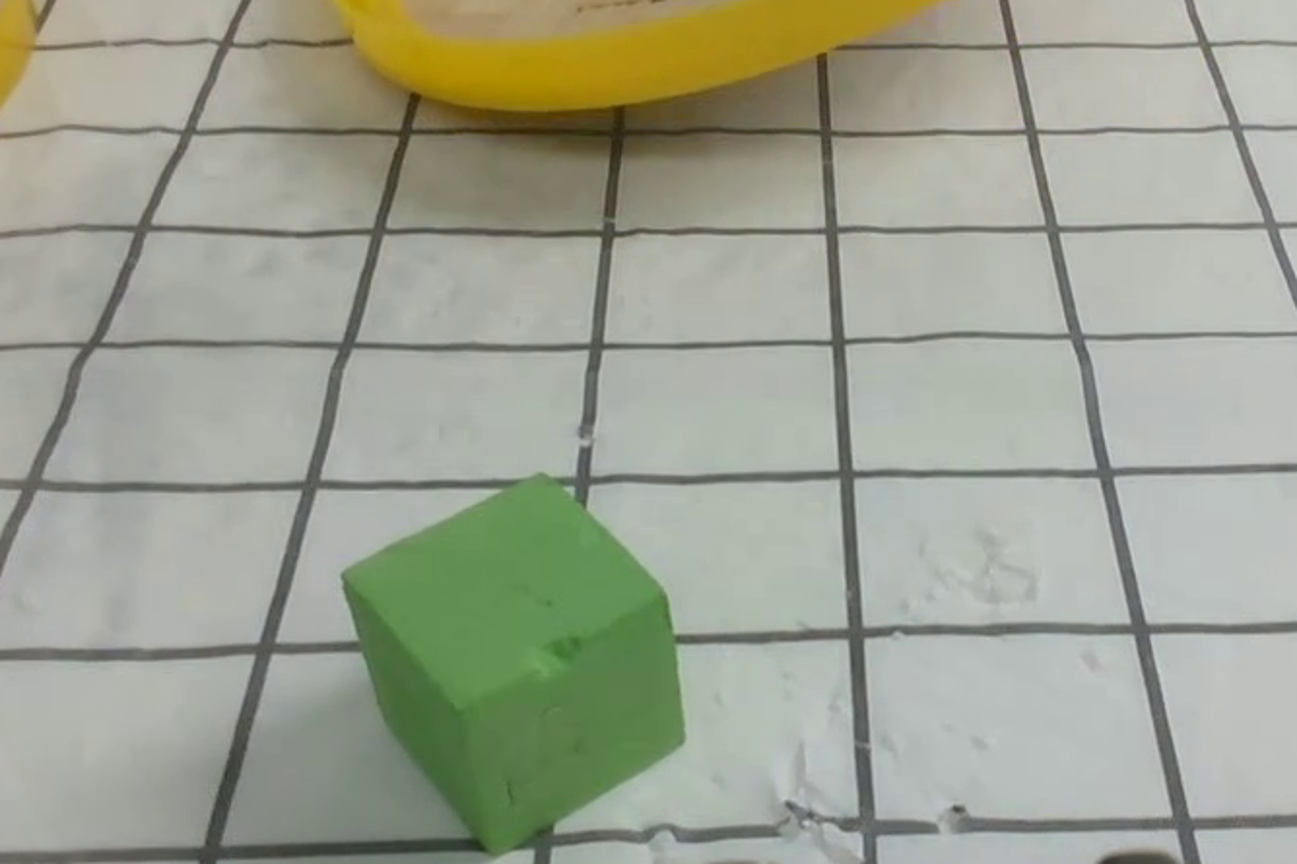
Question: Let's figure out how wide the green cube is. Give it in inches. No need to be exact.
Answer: 2 inches.

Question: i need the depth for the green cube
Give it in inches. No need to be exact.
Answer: 10 inches.

